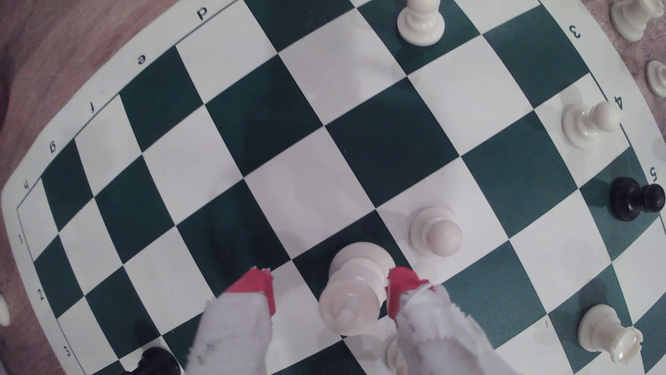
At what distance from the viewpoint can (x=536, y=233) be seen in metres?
0.151

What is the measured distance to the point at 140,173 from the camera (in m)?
0.168

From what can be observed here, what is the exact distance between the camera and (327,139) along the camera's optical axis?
0.160 metres

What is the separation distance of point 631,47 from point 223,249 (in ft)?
0.684

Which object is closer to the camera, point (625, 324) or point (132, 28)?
point (625, 324)

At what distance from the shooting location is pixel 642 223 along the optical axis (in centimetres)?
14.6

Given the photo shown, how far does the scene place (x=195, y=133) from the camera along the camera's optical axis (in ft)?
0.544

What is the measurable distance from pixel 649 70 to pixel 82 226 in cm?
28.7

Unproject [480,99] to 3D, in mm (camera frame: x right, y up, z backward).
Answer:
(50, 37, -155)

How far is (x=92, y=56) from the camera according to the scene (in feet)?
0.574

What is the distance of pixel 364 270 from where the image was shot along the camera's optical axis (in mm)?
133

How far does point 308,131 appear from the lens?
161mm

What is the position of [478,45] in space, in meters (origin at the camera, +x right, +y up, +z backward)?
(0.051, 0.060, -0.155)

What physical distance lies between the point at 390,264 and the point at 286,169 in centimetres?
5.3

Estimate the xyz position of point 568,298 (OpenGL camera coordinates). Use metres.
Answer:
(0.089, -0.042, -0.149)

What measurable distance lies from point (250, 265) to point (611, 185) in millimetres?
152

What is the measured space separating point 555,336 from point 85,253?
0.720 feet

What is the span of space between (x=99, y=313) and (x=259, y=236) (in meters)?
0.101

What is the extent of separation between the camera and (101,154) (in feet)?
0.562
